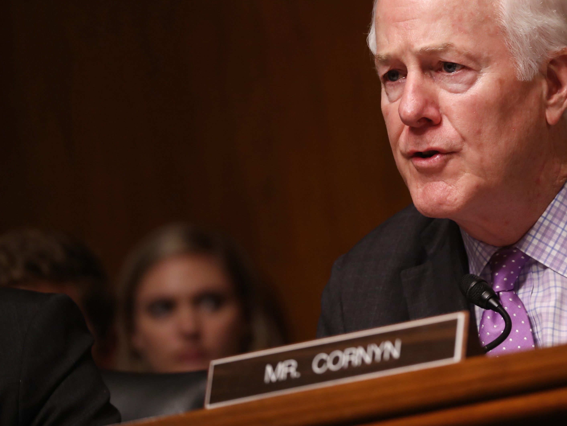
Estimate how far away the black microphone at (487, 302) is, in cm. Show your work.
Edges: (468, 273), (496, 346)
True span across the line of sight ≈ 5.9 cm
Span in the image = sqrt((496 - 468)^2 + (346 - 273)^2) = 78 px
Focal length ≈ 3840 px
Depth = focal length * true span / span in the image = 3840 * 5.9 / 78 = 290.5 cm
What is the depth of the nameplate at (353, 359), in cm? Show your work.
Edges: (206, 382), (467, 334)
True span across the line of sight ≈ 19.3 cm
Span in the image = sqrt((467 - 206)^2 + (382 - 334)^2) = 265 px
Depth = focal length * true span / span in the image = 3840 * 19.3 / 265 = 279.7 cm
